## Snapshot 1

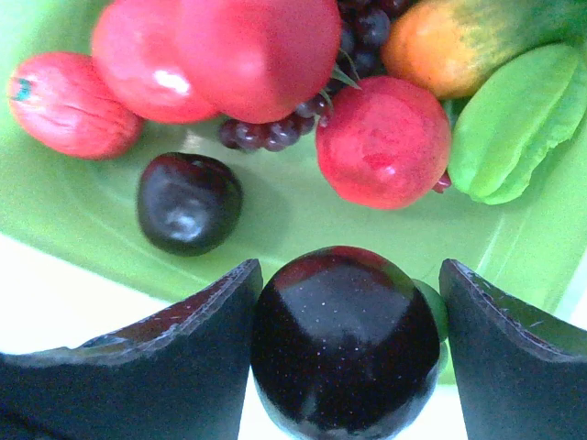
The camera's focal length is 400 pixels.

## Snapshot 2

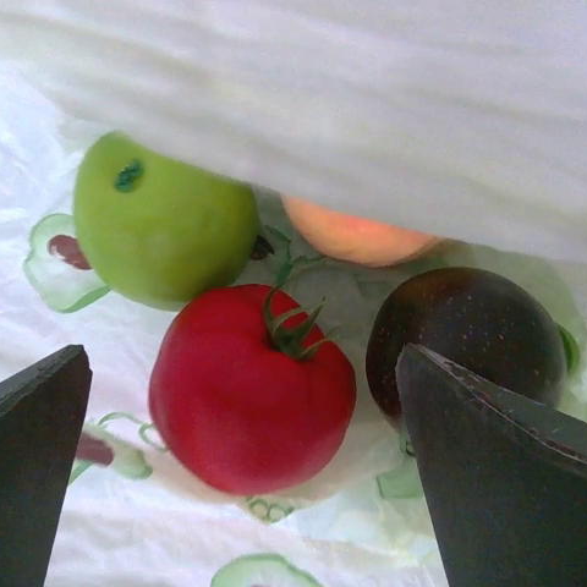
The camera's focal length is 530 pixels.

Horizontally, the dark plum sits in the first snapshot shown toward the left.
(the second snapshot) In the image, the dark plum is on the right.
